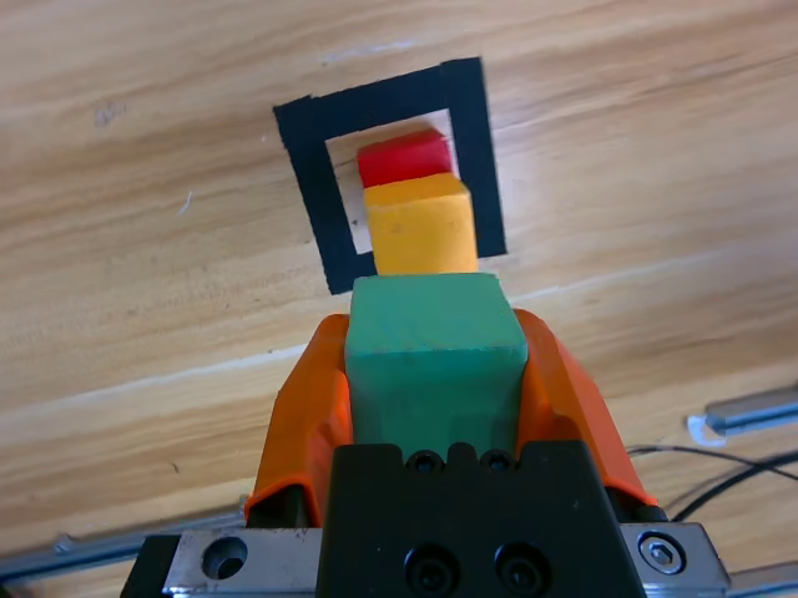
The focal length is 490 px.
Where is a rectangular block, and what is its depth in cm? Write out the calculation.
Location: (437, 343)
Opposite edges: (347, 369), (525, 362)
Size in pixels = √((525 − 347)² + (369 − 362)²) = 178 px
Real size ≈ 4.1 cm
Distance from the camera = focal length × real size / size in pixels = 490 × 4.1 / 178 = 11.3 cm
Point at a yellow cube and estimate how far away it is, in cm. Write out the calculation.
Location: (419, 217)
Opposite edges: (371, 234), (473, 220)
Size in pixels = √((473 − 371)² + (234 − 220)²) = 103 px
Real size ≈ 3.9 cm
Distance from the camera = focal length × real size / size in pixels = 490 × 3.9 / 103 = 18.6 cm
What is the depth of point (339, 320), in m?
0.14
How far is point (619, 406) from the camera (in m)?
0.33
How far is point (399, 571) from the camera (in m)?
0.06
